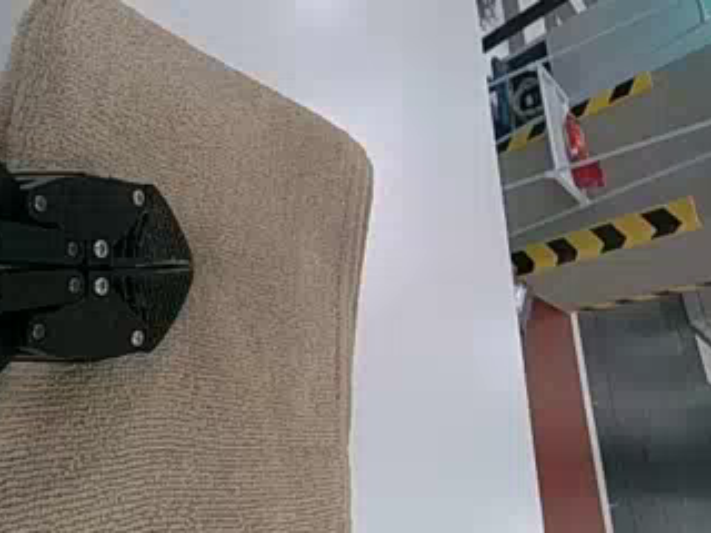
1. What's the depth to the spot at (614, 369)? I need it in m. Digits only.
2.95
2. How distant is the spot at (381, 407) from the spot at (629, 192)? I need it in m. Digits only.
2.00
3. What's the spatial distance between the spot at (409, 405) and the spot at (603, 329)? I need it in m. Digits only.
3.15
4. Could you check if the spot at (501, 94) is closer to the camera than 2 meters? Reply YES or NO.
NO
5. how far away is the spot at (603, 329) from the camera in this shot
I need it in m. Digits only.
3.02
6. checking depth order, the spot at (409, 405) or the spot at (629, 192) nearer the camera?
spot at (409, 405)
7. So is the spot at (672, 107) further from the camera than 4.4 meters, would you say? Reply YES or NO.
NO
